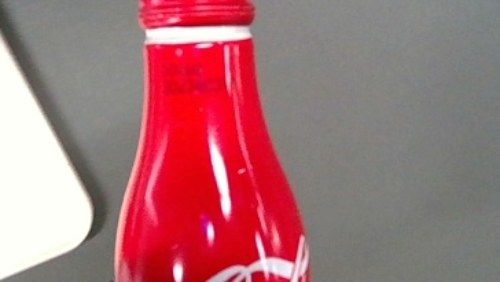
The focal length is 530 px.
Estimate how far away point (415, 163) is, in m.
0.42
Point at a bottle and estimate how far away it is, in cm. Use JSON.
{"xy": [213, 256], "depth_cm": 11.2}
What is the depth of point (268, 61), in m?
0.40
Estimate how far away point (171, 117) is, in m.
0.12
